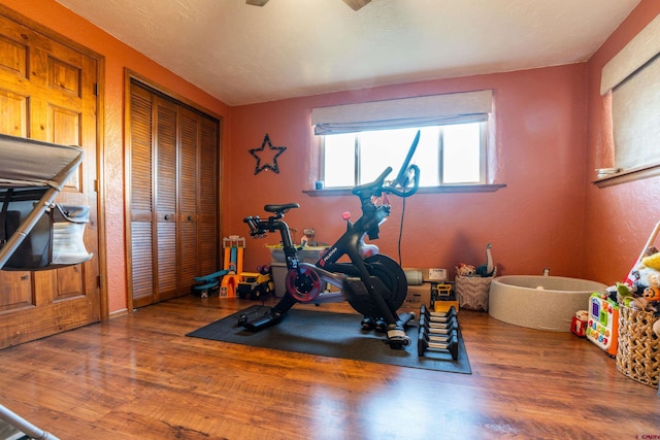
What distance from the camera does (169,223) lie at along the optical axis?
3.09 meters

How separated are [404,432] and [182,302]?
2.57m

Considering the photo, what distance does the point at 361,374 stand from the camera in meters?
1.53

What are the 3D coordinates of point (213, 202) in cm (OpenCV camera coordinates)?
(-144, -22, 369)

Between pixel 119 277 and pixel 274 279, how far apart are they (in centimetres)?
136

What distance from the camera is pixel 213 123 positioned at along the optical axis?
3670mm

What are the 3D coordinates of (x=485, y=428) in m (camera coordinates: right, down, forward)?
(0.58, 0.78, 1.12)

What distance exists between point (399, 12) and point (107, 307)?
3.17 m

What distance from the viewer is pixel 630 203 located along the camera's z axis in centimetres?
207

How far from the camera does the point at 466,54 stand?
8.67 feet

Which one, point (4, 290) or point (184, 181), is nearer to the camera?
point (4, 290)

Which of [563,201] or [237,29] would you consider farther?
[563,201]

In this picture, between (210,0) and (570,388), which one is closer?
(570,388)

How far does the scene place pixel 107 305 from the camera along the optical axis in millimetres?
2391

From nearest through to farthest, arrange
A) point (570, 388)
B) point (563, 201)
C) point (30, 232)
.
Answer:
1. point (30, 232)
2. point (570, 388)
3. point (563, 201)

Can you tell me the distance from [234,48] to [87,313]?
245 cm

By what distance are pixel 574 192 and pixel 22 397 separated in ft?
13.3

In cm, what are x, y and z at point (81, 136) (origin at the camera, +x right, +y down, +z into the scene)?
(-183, -62, 219)

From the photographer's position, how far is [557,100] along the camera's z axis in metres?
2.80

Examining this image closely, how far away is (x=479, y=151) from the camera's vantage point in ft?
10.2

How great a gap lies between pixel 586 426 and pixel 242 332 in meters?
1.88

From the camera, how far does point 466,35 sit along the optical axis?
2.38 m

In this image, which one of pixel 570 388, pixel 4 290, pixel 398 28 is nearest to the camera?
pixel 570 388
